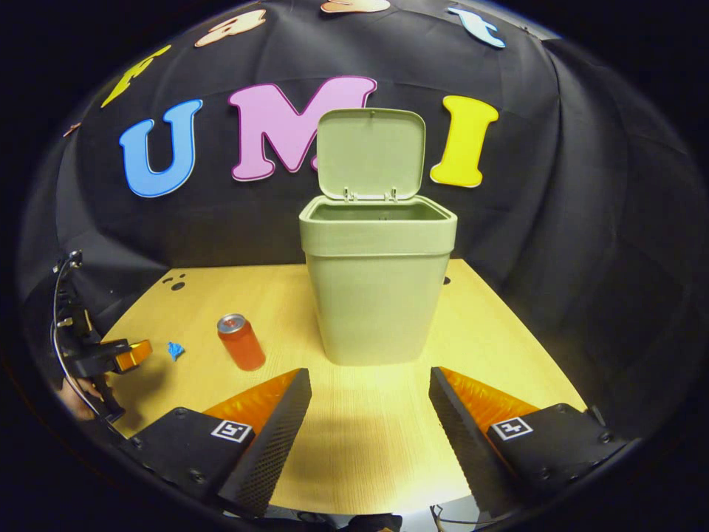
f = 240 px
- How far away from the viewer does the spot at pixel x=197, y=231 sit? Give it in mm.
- 626 mm
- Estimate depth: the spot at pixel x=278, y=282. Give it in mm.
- 659 mm
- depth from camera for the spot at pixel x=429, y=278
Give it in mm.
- 301 mm
